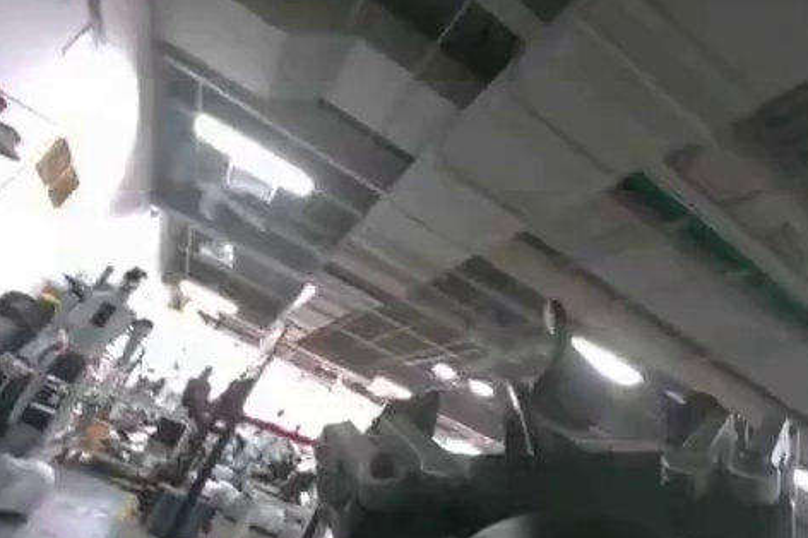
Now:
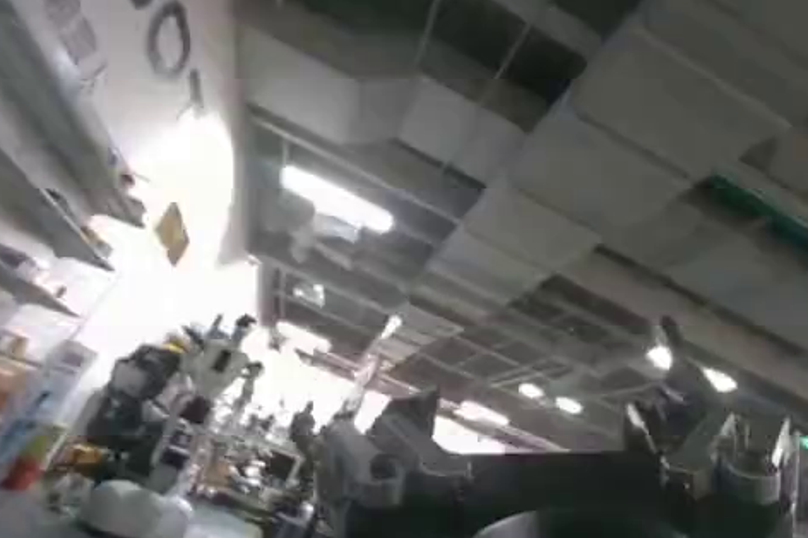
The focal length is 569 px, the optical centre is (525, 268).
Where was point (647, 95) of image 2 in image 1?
[580, 86]
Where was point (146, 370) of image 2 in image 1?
[12, 320]
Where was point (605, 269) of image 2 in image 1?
[527, 257]
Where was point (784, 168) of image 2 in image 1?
[704, 175]
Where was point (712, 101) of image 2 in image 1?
[642, 101]
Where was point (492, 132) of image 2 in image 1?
[424, 105]
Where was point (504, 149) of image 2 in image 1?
[434, 124]
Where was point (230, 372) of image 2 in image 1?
[112, 328]
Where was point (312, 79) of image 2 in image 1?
[234, 23]
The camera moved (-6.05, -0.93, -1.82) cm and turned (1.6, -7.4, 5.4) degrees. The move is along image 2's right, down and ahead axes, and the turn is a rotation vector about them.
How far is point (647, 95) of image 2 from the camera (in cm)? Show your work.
In image 1: (580, 86)
Lens distortion: small
Without the rotation = (580, 86) rotated by (-1.6, 7.4, -5.4) degrees = (638, 92)
Shift in x = 638 - 647 = -9 px, too small to triangulate
Depth by eye ≈ 339.3 cm
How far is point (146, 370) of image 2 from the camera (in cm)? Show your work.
In image 1: (12, 320)
Lens distortion: too large to triangulate
Depth by eye ≈ 468.5 cm
